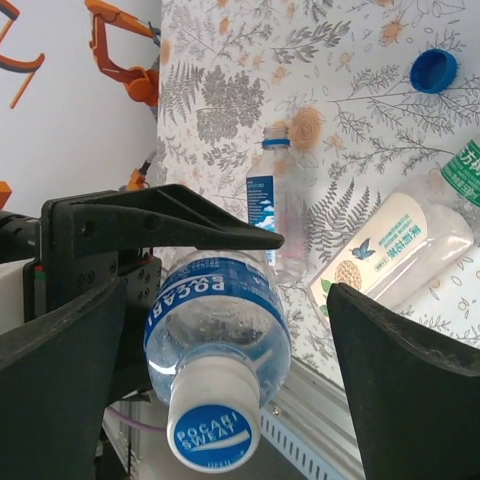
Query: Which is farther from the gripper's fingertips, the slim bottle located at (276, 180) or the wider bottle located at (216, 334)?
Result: the slim bottle
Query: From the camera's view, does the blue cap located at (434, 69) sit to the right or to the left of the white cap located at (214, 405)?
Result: right
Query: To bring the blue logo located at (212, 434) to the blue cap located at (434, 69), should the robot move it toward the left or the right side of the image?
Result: right
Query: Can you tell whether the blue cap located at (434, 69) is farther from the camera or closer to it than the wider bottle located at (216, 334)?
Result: farther
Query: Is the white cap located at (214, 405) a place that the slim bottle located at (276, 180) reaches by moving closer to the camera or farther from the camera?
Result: closer
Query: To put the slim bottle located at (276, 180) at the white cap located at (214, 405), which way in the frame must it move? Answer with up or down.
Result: down
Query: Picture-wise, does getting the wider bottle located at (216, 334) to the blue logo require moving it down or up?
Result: down
